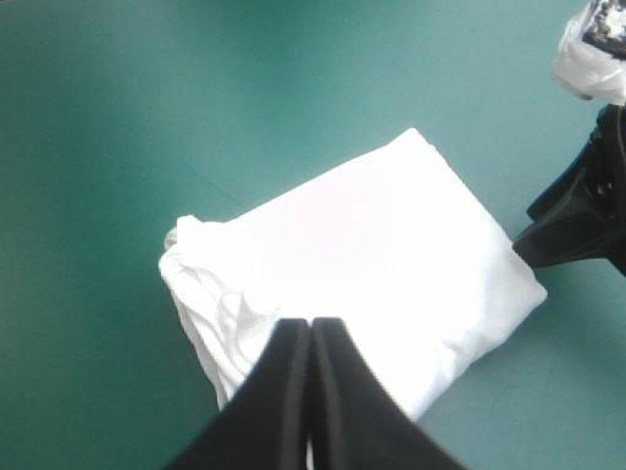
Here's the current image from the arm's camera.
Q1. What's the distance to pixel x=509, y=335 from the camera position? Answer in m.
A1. 0.408m

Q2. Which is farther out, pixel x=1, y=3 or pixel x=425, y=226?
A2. Pixel x=1, y=3

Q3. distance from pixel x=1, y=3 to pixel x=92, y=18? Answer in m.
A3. 0.086m

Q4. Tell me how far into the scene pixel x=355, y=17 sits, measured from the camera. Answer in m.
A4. 0.520m

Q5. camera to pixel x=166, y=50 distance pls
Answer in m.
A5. 0.507m

